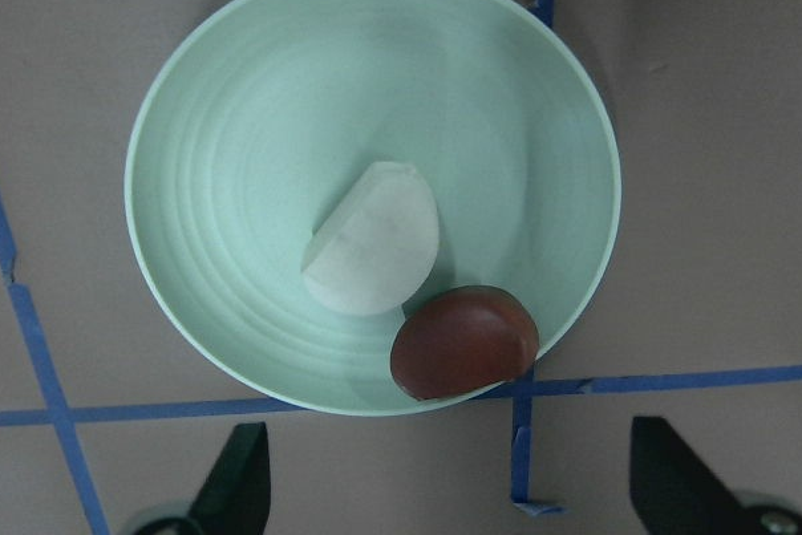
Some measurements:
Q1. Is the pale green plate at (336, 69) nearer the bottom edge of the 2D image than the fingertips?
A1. nope

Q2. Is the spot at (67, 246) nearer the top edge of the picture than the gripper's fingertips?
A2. yep

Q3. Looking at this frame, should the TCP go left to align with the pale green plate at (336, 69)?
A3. yep

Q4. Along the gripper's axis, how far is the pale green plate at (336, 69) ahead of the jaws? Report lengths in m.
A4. about 0.099 metres

